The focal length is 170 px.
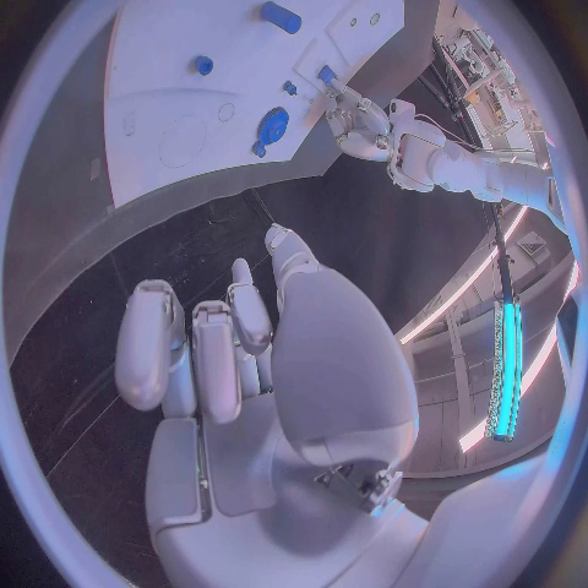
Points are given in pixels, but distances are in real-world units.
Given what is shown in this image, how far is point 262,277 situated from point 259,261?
0.239 ft

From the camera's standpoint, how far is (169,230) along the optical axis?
63.0cm

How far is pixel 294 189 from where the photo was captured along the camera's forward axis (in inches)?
36.48

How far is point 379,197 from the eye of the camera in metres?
0.829

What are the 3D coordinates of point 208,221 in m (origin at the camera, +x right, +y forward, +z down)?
(-0.404, 0.757, -0.296)

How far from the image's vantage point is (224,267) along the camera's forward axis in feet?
2.445

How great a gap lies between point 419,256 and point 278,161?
40.96 inches

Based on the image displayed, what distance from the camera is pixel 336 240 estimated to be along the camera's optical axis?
0.978m

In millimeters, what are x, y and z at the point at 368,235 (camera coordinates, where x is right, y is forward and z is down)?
(489, 925, -285)

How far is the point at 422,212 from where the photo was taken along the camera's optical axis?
78.5 centimetres

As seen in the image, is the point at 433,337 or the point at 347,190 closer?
the point at 347,190

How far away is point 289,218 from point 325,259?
301mm

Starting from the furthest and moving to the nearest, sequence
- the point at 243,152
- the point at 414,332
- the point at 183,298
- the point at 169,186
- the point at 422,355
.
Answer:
the point at 422,355 → the point at 414,332 → the point at 183,298 → the point at 243,152 → the point at 169,186

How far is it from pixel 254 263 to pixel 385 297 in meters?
0.872

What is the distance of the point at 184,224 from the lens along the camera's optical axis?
0.678 meters

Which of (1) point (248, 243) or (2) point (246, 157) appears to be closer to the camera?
(2) point (246, 157)

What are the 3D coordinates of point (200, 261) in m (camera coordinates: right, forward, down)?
(-0.401, 0.688, -0.118)

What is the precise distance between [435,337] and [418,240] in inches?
97.78

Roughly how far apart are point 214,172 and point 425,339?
3423mm

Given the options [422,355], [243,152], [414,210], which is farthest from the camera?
[422,355]

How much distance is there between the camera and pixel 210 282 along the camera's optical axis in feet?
2.282

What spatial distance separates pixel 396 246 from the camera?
90.5cm

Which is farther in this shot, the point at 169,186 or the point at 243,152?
the point at 243,152
